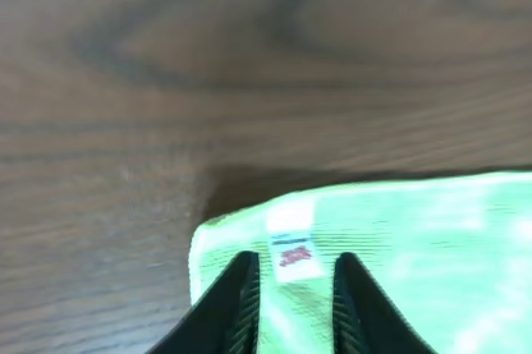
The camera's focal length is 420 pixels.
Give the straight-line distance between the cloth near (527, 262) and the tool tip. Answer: 7.1 inches
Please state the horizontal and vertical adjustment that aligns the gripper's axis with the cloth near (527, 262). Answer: 4.9 inches to the right, then 3.5 inches down
